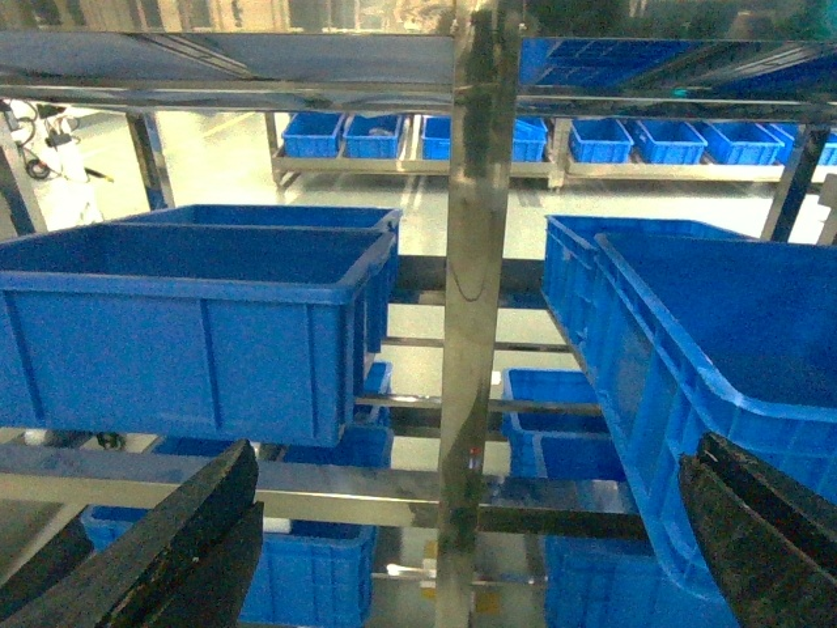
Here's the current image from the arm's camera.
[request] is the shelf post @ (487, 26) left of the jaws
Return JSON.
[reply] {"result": false}
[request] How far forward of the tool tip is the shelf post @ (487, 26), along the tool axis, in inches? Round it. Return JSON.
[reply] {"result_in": 10}
